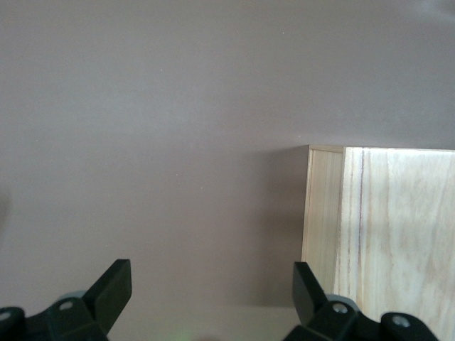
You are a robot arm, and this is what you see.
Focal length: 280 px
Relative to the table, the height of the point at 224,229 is 0 in.
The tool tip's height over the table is 20 in.
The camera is 26 in above the table.
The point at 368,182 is 9 in above the table.
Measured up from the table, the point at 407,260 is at 8 in.
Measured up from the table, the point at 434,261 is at 8 in.
